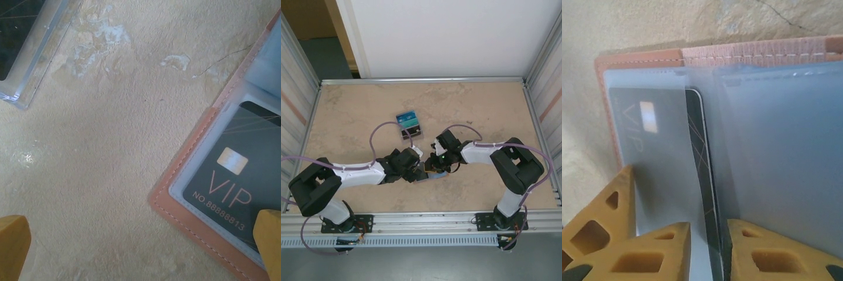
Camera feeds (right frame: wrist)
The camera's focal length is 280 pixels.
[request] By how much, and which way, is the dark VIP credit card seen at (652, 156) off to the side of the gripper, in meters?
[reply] Looks like 0.023 m left.
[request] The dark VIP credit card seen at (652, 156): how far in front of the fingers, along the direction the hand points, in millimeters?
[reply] About 25 mm.
